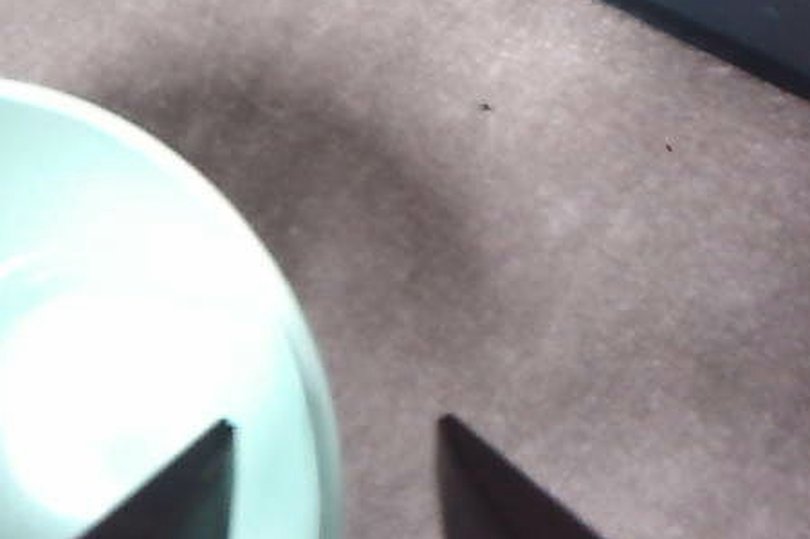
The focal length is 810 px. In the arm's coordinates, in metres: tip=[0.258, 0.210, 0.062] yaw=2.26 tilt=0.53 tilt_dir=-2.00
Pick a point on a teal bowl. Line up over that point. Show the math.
Teal bowl: at (6, 305)
Going straight down, the gripper lands at: (338, 445)
Gap right in the image ≈ -0.076 m
Gap up in the image ≈ 0.022 m
Image right, in the arm's axes = (cos(yaw), sin(yaw)) = (cos(2.26), sin(2.26)) = (-0.636, 0.772)
Image up, in the arm's axes = (-sin(yaw), cos(yaw)) = (-0.772, -0.636)
Move = gap right · image right + gap up · image up = -0.076 · (-0.636, 0.772) + 0.022 · (-0.772, -0.636) = (0.031, -0.073) m
Goal = tip + move = (0.258, 0.210) + (0.031, -0.073) = (0.289, 0.137) m
Length of the move = √(0.031² + (-0.073)²) = 0.079 m
Lined up before the move (within 0.02 m)? 0.079 ≥ 0.02, so no
